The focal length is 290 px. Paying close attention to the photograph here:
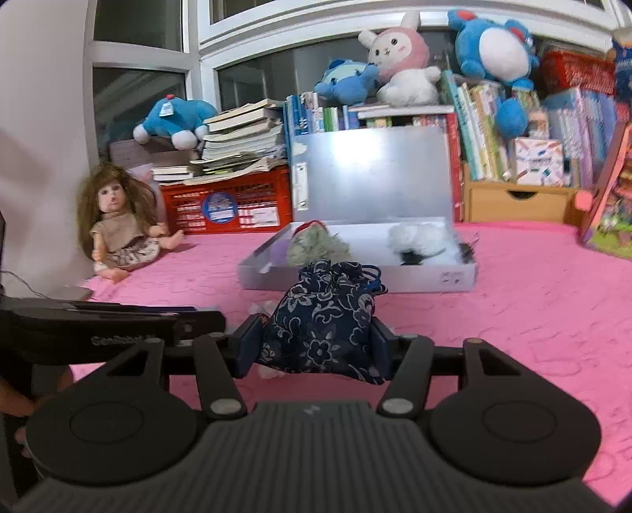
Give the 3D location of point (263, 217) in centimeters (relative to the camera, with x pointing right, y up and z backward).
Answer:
(-11.3, 7.7, -66.0)

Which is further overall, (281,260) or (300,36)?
(300,36)

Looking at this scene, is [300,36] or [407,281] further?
[300,36]

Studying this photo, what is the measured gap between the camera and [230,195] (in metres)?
0.67

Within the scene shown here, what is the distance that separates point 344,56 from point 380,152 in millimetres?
423

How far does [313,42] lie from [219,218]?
0.58 metres

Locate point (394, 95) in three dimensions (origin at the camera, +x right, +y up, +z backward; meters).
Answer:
(0.175, 0.338, -0.557)

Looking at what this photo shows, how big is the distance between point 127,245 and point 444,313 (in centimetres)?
58.1

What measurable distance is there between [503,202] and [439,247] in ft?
0.79

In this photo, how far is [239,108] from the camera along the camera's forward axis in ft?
1.97

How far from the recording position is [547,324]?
22.5cm

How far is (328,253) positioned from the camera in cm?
37.5

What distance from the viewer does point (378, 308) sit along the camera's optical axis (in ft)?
1.02

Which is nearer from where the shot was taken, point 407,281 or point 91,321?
point 91,321

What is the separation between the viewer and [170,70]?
718mm

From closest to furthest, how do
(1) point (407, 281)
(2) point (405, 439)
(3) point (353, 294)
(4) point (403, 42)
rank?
(2) point (405, 439), (3) point (353, 294), (1) point (407, 281), (4) point (403, 42)

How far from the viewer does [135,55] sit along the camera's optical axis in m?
0.57

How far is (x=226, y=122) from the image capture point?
603 millimetres

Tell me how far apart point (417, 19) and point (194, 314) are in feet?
2.66

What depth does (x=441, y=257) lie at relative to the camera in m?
0.40

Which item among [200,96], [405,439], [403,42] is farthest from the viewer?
[200,96]

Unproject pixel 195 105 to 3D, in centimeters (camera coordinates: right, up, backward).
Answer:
(-32.0, 39.8, -68.5)

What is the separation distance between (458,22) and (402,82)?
223 millimetres
